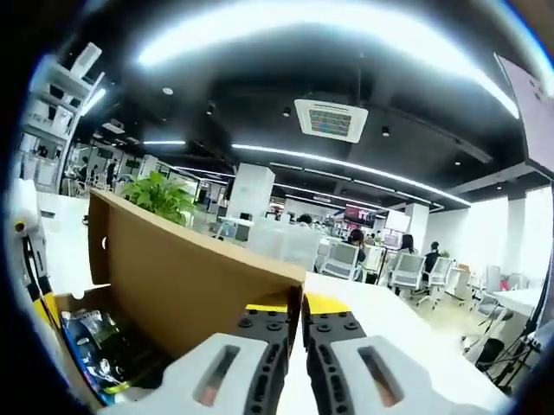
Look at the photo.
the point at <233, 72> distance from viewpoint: 5.8 feet
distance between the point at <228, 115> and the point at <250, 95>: 2.6 feet
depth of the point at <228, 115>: 9.3 feet
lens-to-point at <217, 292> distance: 0.4 feet
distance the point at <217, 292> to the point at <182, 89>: 10.9 feet
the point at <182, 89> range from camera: 6.8 feet
